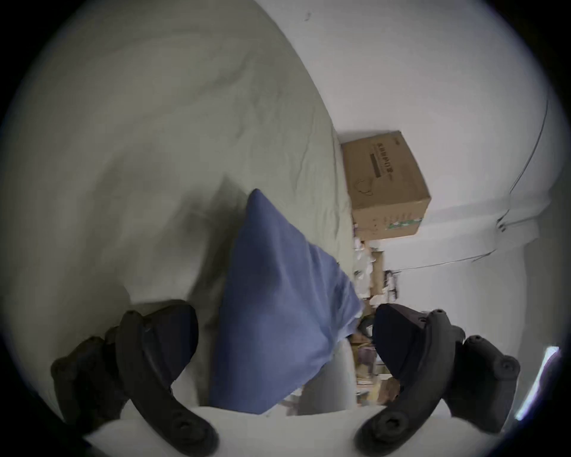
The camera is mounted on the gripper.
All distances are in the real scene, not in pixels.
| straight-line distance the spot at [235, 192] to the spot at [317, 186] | 236 millimetres |
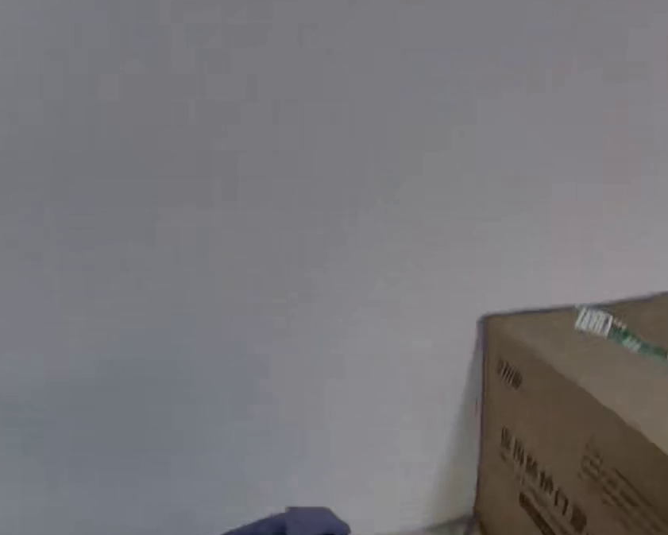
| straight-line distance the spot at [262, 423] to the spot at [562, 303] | 649 millimetres |
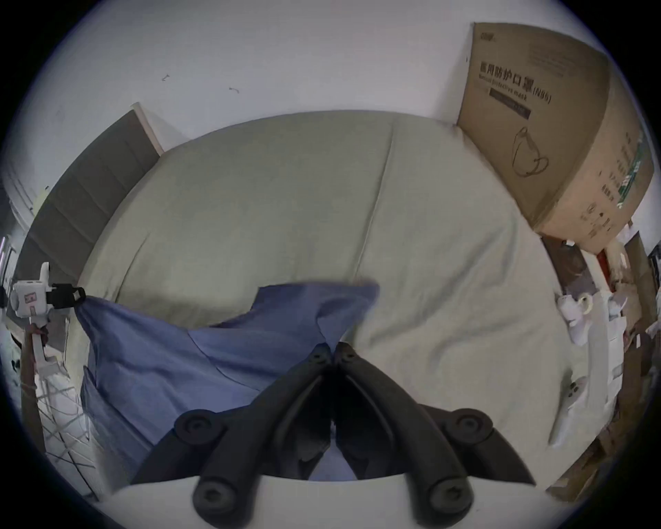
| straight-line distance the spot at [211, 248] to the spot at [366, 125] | 547 millimetres |
